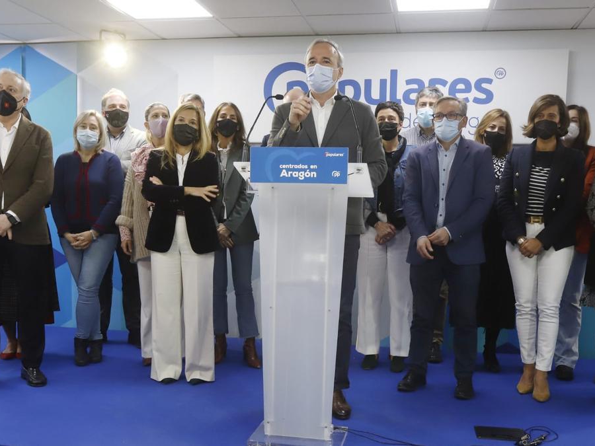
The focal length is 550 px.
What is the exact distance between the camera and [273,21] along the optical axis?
179 inches

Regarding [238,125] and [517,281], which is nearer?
[517,281]

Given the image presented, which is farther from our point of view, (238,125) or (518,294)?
(238,125)

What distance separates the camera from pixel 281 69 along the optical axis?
194 inches

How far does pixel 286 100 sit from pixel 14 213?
2200 mm

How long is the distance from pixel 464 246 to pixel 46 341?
3349 millimetres

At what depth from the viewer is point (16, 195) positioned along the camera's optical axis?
127 inches

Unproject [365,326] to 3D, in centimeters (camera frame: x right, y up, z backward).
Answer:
(47, -70, -373)

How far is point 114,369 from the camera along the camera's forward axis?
12.1ft

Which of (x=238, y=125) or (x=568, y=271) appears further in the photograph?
(x=238, y=125)

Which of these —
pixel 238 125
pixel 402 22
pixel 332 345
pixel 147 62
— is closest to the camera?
pixel 332 345

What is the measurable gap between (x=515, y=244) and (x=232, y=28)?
10.0 feet

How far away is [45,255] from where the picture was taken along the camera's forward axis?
3.48 meters

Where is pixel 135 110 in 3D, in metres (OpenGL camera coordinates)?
(-1.53, 1.06, -5.28)

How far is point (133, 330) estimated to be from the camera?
14.2 feet

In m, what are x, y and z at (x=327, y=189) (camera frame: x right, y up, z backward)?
(0.12, 0.13, -2.18)

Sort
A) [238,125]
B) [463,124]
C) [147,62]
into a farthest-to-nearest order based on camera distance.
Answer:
[147,62], [238,125], [463,124]

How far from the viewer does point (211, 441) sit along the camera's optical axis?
8.50 feet

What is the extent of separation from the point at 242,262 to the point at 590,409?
2312 mm

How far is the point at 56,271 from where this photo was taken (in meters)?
5.50

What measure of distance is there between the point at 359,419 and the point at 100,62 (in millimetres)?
4198

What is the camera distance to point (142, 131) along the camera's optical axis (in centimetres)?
504

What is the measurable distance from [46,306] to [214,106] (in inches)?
91.4
